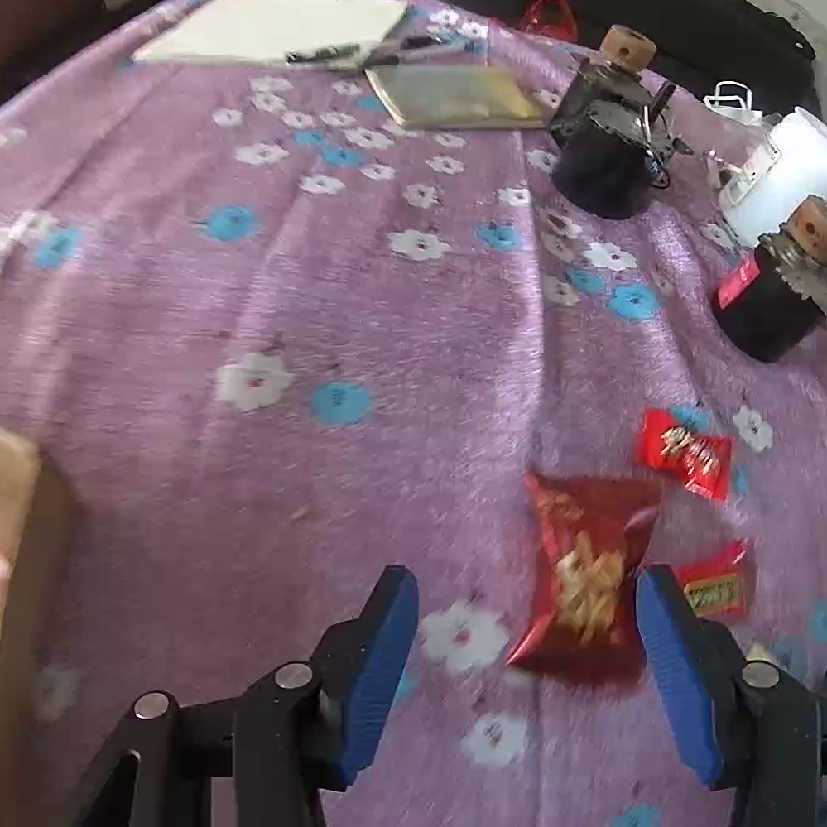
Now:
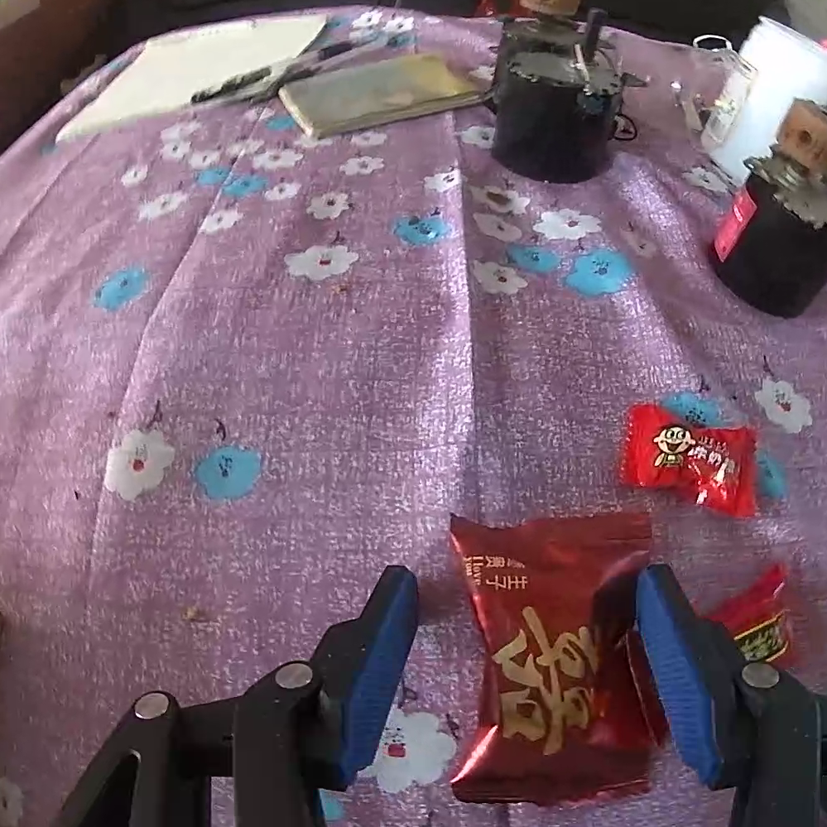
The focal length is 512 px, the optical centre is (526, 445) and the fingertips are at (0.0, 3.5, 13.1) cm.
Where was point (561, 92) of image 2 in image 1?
[628, 148]
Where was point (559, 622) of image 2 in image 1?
[601, 545]
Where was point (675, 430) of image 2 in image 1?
[678, 430]
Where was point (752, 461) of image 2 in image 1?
[729, 463]
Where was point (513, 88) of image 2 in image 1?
[586, 131]
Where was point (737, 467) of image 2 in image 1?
[718, 465]
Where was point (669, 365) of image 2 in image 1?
[676, 383]
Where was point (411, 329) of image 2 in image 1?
[493, 318]
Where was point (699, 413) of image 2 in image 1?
[694, 422]
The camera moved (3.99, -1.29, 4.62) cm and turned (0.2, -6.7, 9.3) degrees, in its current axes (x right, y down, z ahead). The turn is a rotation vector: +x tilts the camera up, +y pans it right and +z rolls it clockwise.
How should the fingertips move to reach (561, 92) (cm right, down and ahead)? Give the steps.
Same point in image 1: (628, 148)
Lens distortion: significant, but it mostly cancels in the depth
With the camera's turn undone = (628, 148) rotated by (-0.2, 6.7, -9.3) degrees = (640, 125)
Parallax in x = 640 - 561 = 79 px
Pixels from centre = 640 - 526 = 114 px
Depth = (focal length * move right - pixels from centre * move ahead) / parallax = (512 * 3.99 - 114 * 4.62) / 79 = (2042.88 - 526.68) / 79 = 1516.2 / 79 = 19.2 cm
Right of the camera ≈ 1.6 cm
Down from the camera ≈ -16.1 cm
Offset = (right, down, depth) - fingertips = (1.6, -16.1, 19.2) - (0.0, 3.5, 13.1) = (1.6, -19.6, 6.1) cm
Between the fingers? no
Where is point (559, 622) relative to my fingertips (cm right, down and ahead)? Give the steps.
Same point in image 1: (601, 545)
Lens distortion: small
With the camera's turn undone = (601, 545) rotated by (-0.2, 6.7, -9.3) degrees = (679, 531)
Parallax in x = 679 - 559 = 120 px
Pixels from centre = 679 - 526 = 153 px
Depth = (focal length * move right - pixels from centre * move ahead) / parallax = (512 * 3.99 - 153 * 4.62) / 120 = (2042.88 - 706.86) / 120 = 1336.02 / 120 = 11.1 cm
Right of the camera ≈ 0.8 cm
Down from the camera ≈ 4.0 cm
Offset = (right, down, depth) - fingertips = (0.8, 4.0, 11.1) - (0.0, 3.5, 13.1) = (0.8, 0.5, -2.0) cm
Between the fingers? yes
